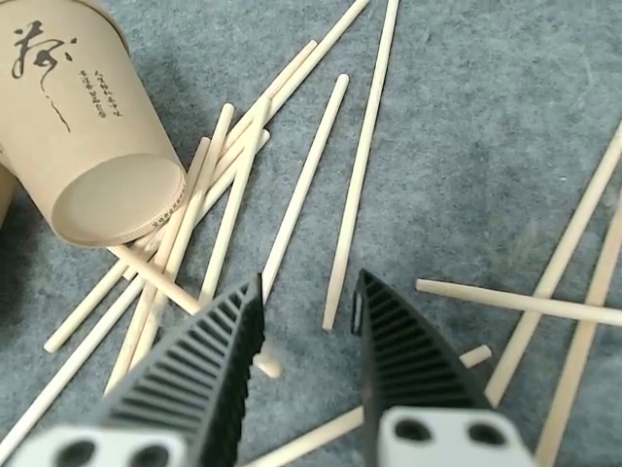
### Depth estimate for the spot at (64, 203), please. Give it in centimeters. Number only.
15.3

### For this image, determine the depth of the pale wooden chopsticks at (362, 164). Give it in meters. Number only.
0.199

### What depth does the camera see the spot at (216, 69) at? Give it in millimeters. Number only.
236

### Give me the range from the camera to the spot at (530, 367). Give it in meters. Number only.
0.161

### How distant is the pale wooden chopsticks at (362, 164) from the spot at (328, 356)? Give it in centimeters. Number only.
8.6

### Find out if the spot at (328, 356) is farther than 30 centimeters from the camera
Nope.

